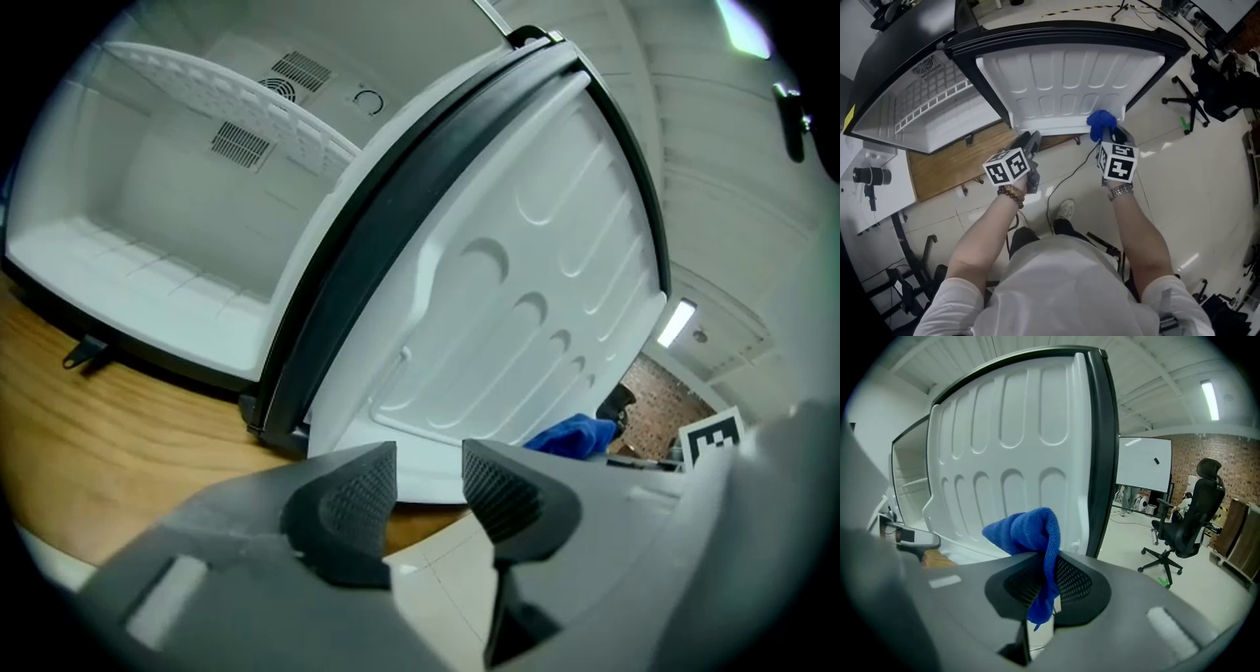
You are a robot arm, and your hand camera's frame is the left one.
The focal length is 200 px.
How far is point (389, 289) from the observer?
0.099 meters

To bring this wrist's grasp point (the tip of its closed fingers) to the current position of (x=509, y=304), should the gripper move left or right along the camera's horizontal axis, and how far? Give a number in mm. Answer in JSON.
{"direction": "right", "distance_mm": 54}

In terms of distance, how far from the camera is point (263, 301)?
231 millimetres

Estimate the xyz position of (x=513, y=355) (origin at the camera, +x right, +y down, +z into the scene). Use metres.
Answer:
(0.077, 0.014, 0.169)

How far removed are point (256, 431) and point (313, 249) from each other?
15.6 centimetres

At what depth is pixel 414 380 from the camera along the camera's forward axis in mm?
152

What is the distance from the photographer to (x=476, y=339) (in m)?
0.150

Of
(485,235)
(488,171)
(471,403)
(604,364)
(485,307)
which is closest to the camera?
(488,171)

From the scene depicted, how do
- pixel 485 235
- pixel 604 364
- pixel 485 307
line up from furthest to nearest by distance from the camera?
pixel 604 364 > pixel 485 307 > pixel 485 235

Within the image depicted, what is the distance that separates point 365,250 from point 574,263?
171 millimetres

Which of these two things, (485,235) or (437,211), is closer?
(437,211)

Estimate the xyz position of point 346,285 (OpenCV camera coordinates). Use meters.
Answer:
(-0.043, -0.030, 0.100)

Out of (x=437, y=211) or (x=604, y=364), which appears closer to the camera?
(x=437, y=211)

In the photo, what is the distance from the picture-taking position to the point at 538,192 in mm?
111

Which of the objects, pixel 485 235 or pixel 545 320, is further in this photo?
pixel 545 320

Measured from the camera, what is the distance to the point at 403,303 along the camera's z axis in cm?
7.7

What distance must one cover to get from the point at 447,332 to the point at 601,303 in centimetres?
18.5

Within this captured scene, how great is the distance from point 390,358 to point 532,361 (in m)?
0.158

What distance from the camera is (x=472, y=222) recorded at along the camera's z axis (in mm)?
111

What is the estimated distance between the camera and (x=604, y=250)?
0.483 ft

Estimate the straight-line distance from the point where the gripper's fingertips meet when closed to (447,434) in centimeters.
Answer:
9.5

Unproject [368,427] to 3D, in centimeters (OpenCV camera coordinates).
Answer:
(-5.0, 7.3, 15.6)

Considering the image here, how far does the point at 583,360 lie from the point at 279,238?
0.464 m

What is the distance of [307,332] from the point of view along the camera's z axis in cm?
10.5

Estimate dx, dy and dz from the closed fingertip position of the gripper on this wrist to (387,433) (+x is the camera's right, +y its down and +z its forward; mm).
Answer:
(-43, 29, 54)

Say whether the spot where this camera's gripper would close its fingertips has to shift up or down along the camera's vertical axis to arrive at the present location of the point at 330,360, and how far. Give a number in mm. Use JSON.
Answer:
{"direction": "up", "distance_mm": 41}

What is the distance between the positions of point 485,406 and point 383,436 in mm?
103
